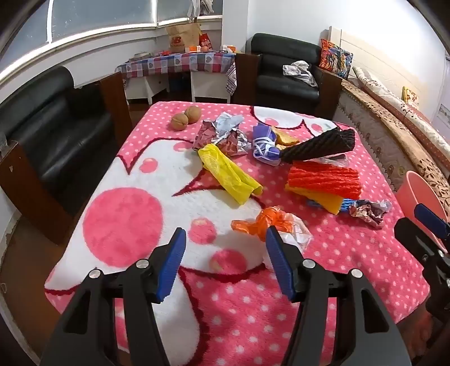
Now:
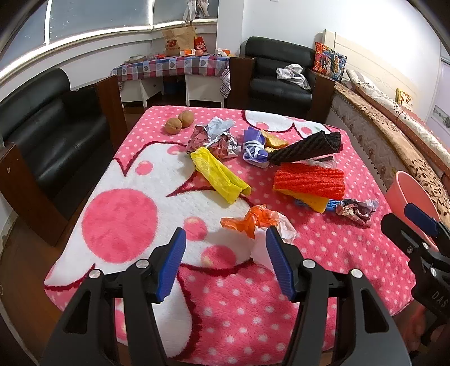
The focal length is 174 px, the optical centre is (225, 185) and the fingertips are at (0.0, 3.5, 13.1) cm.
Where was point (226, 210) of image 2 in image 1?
[236, 211]
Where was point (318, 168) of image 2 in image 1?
[332, 167]
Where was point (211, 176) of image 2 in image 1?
[220, 174]
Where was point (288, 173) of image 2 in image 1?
[303, 171]
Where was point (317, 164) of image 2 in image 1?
[329, 162]
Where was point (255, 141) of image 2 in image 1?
[265, 137]
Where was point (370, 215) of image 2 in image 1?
[382, 216]
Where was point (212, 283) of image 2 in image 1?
[221, 290]
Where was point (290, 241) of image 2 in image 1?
[305, 245]
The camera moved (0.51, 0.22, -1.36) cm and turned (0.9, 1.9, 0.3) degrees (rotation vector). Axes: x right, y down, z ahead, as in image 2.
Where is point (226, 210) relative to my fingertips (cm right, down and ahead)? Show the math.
Match in image 1: (236, 211)
Lens distortion: small
Corrected for the turn = (236, 211) rotated by (-0.9, -1.9, -0.3) degrees = (230, 214)
Shift in x = 230 - 226 = 4 px, too small to triangulate
Estimated depth: about 21.0 cm
Right of the camera = (x - centre x) * depth / focal length = (226 - 225) * 21.0 / 174 = 0.1 cm
Down from the camera = (y - centre y) * depth / focal length = (210 - 185) * 21.0 / 174 = 3.0 cm
Offset = (right, down, depth) - fingertips = (0.1, 3.0, 21.0) - (0.0, 3.5, 13.1) = (0.1, -0.5, 7.9) cm
Would the fingertips close on that exact spot? no
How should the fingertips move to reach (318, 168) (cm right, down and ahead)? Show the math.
Match in image 1: (332, 167)
Lens distortion: too large to triangulate
Estimated depth: about 20.3 cm
Right of the camera: about 12.2 cm
Down from the camera: about -2.2 cm
Offset = (right, down, depth) - fingertips = (12.2, -2.2, 20.3) - (0.0, 3.5, 13.1) = (12.2, -5.7, 7.2) cm
Would the fingertips close on that exact spot? no
